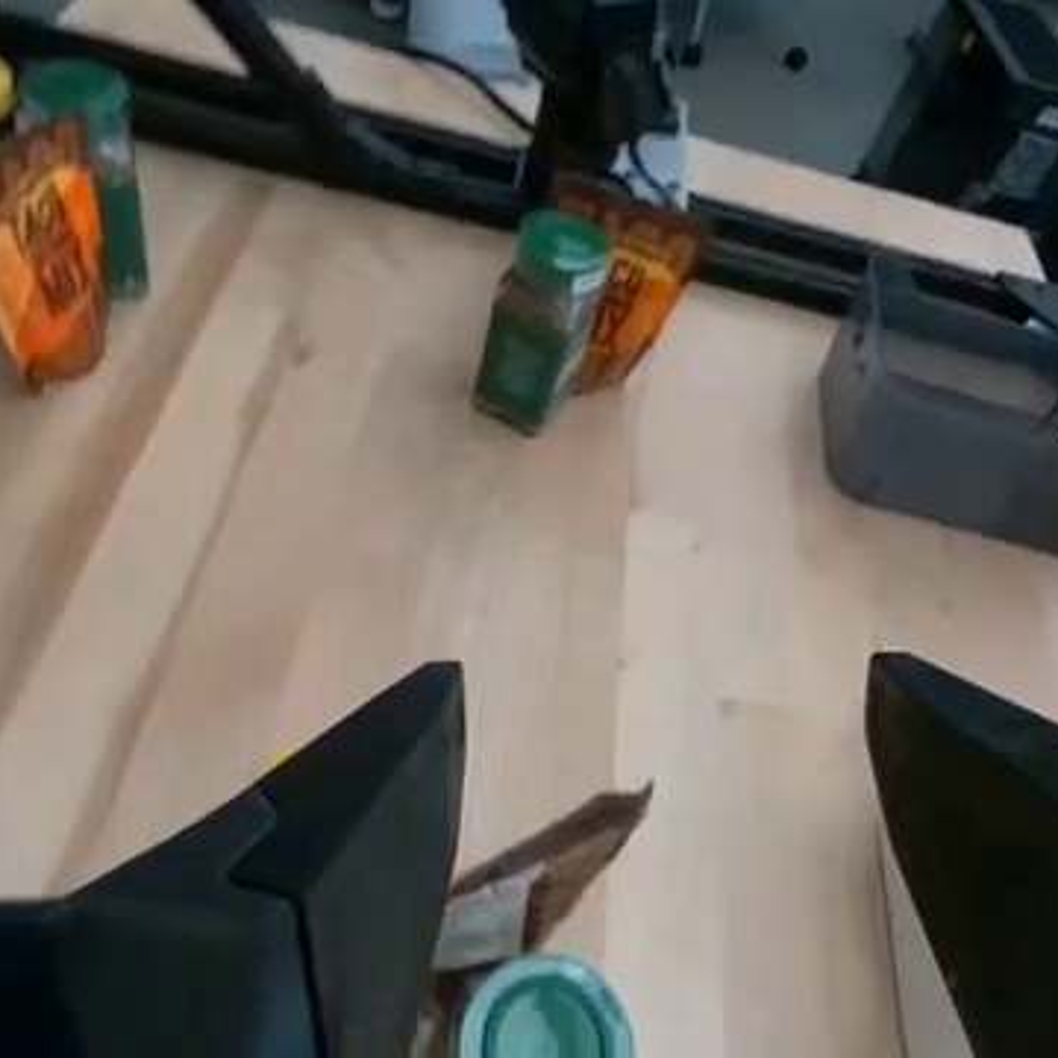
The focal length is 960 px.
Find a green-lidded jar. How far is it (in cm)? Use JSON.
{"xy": [548, 295], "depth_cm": 43.9}
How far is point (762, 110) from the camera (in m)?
2.665
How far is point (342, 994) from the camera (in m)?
0.065
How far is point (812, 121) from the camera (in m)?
2.703
